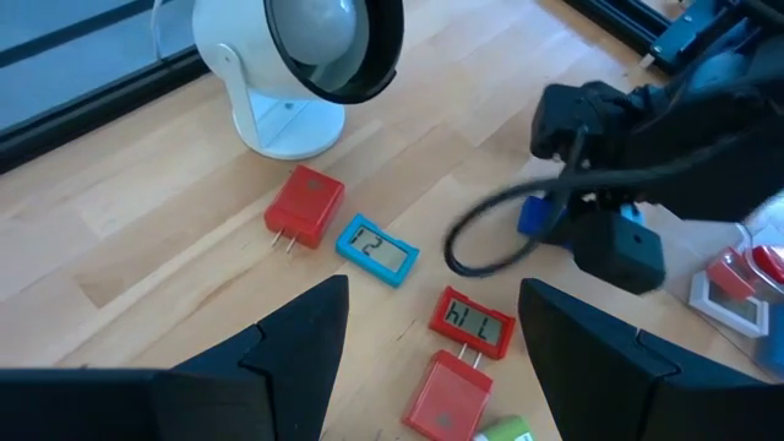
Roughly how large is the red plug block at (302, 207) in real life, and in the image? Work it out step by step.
Real size ≈ 6.0 cm
Endpoints: (287, 237), (320, 173)
Apparent size = √((320 - 287)² + (237 - 173)²) = 72 px
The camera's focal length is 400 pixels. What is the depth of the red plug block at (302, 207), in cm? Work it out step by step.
Distance = focal length · real size / apparent size = 400 · 6.0 / 72 = 33.3 cm
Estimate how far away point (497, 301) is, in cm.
34.1
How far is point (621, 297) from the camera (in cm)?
36.4
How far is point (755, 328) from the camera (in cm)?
35.2
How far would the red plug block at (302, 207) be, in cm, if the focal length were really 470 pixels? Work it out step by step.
Distance = focal length · real size / apparent size = 470 · 6.0 / 72 = 39.2 cm
